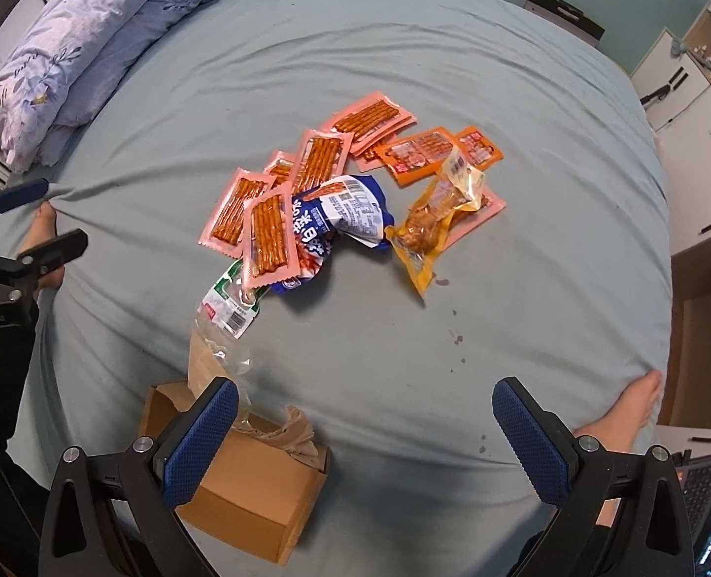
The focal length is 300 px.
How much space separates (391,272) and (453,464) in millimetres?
206

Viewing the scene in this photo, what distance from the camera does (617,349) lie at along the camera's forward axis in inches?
10.15

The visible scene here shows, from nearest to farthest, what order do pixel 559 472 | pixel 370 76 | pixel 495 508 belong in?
pixel 559 472
pixel 495 508
pixel 370 76

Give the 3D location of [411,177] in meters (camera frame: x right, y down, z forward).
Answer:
(0.065, -0.130, 0.340)

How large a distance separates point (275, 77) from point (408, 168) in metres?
0.311

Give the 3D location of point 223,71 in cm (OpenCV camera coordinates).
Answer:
(-26.6, -42.9, 45.1)

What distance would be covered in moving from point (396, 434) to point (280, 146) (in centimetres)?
37.1

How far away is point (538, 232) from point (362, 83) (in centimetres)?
33.7

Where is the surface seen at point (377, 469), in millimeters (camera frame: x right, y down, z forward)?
(19, 174, 257)

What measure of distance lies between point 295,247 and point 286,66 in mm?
385

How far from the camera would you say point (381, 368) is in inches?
11.22

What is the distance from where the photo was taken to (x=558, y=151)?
1.113 ft

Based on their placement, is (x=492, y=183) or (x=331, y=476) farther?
(x=492, y=183)

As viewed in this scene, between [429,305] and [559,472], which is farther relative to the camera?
[429,305]

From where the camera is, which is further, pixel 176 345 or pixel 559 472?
pixel 176 345

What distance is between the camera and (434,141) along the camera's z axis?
35.0 centimetres

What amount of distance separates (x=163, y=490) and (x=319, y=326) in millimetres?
249

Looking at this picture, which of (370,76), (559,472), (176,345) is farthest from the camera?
(370,76)

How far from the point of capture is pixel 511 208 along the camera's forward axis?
319 mm

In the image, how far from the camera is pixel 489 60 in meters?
0.407

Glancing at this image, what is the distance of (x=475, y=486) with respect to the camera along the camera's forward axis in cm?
24.1

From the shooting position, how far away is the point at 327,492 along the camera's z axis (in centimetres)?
25.4

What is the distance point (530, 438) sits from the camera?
7.3 cm
